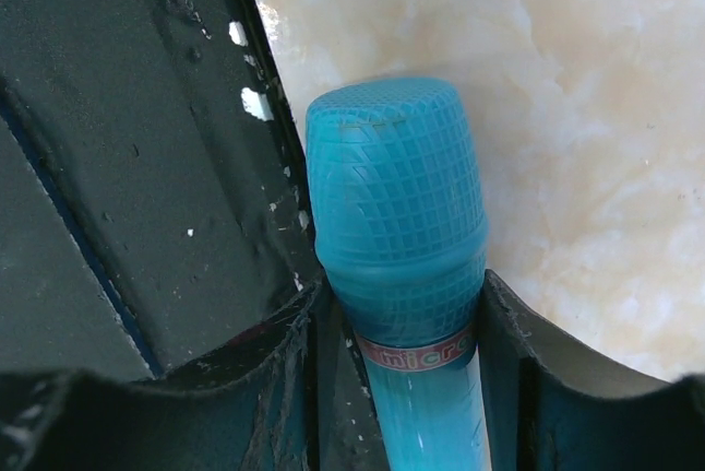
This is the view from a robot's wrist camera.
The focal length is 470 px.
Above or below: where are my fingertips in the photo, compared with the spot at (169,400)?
above

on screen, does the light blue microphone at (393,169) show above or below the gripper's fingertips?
above

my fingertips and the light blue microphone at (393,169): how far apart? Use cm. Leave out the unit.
5.3

